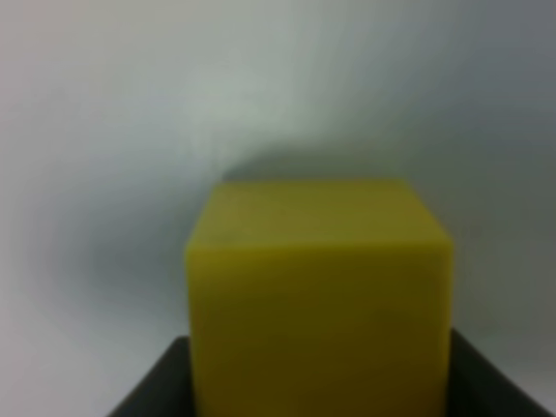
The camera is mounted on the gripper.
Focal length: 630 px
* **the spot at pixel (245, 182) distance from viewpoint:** 15 centimetres
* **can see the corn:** nope
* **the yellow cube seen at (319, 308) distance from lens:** 10 centimetres
